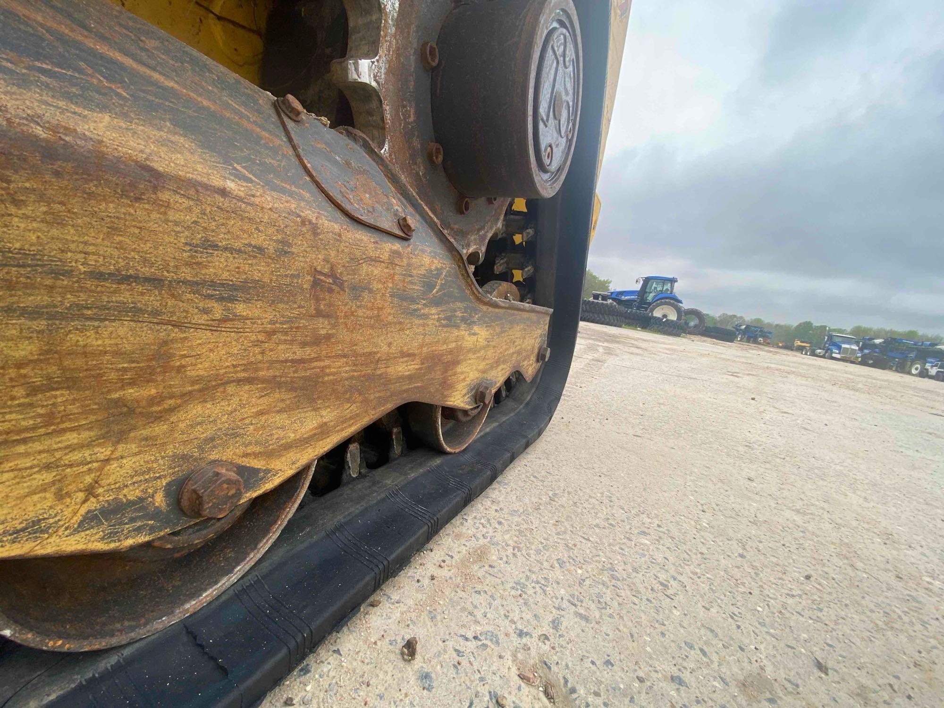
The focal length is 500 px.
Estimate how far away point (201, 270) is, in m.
0.282
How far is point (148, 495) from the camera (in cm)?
28.5
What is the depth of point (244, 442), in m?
0.323
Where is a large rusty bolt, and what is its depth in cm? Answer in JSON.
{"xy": [211, 492], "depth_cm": 30.1}
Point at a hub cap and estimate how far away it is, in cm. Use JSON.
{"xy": [556, 98], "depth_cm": 60.0}
